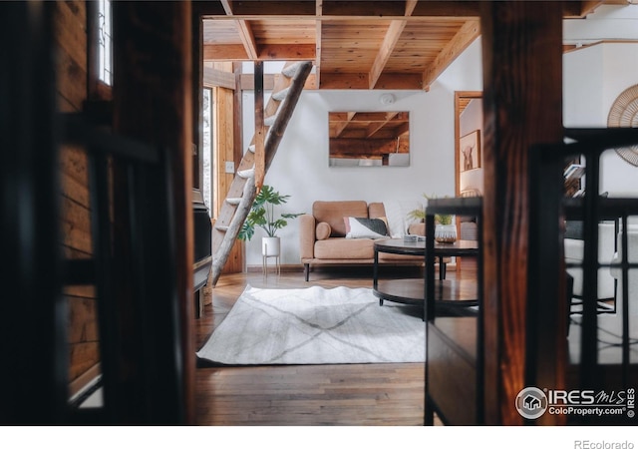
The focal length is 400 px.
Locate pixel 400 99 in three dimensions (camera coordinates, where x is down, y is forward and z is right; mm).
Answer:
(-1732, 5539, 1125)

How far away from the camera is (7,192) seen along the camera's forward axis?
0.37 metres

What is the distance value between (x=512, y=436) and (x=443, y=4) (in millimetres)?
3277

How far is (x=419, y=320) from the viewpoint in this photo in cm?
273

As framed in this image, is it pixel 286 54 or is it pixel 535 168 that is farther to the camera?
pixel 286 54

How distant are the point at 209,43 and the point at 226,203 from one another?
1656mm

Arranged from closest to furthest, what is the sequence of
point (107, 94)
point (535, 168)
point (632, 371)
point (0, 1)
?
point (0, 1), point (535, 168), point (632, 371), point (107, 94)

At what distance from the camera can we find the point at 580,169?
2590mm

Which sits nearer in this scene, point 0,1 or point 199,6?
point 0,1

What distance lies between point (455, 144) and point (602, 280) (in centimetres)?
296

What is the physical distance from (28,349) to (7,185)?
0.54ft

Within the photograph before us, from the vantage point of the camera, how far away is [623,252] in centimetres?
110

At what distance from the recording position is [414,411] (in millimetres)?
1435

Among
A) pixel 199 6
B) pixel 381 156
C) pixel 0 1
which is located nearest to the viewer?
pixel 0 1

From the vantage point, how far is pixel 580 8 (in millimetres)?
3127

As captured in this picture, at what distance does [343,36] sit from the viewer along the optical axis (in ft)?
13.1

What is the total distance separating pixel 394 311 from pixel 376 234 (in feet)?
5.71

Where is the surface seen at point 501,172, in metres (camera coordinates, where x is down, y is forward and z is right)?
(-0.09, 0.73, 0.33)

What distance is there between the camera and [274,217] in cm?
536

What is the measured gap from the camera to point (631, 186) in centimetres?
526

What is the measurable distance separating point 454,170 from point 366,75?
1.76 m

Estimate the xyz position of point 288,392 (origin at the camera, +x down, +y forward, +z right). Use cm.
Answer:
(68, 161, -12)

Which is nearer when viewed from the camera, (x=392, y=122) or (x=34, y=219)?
(x=34, y=219)
